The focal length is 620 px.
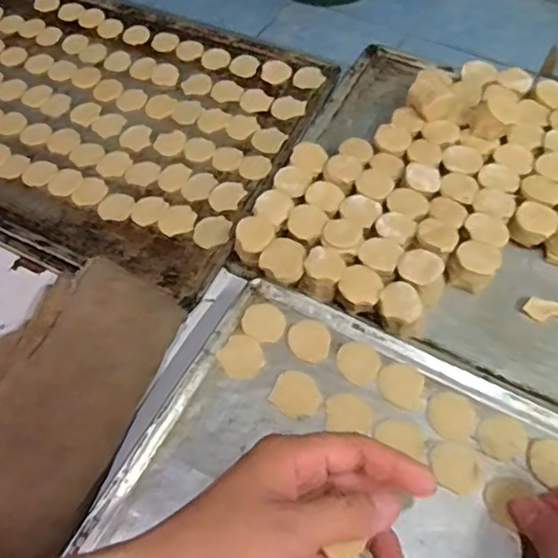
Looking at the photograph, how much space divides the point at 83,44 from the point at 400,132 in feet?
1.22

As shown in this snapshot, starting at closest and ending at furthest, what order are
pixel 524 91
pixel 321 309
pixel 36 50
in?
pixel 321 309 < pixel 524 91 < pixel 36 50

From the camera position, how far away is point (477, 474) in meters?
0.42

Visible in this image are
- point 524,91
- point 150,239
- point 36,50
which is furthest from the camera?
point 36,50

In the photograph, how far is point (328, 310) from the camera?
47.4 cm

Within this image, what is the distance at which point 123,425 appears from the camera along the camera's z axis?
437 mm

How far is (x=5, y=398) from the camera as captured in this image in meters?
0.43

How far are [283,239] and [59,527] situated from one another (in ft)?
0.86

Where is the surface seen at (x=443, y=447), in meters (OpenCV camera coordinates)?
(0.103, 0.106, 0.426)

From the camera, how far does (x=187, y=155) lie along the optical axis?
1.930 feet

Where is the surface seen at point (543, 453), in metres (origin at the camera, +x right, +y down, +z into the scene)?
(0.164, 0.108, 0.426)

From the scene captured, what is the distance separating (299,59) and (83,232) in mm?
306

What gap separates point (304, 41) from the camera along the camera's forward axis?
2134 millimetres

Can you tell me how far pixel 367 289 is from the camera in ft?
1.60

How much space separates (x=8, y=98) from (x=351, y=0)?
173.6 cm

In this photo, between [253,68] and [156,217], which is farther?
[253,68]

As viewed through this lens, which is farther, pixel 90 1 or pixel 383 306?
pixel 90 1

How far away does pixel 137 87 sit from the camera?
0.64 meters

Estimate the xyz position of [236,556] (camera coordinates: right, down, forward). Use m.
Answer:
(-0.021, 0.123, 0.292)

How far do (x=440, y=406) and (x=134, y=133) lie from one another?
1.235ft

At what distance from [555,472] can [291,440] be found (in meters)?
0.18

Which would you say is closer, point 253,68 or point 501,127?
point 501,127

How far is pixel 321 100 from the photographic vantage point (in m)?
0.63
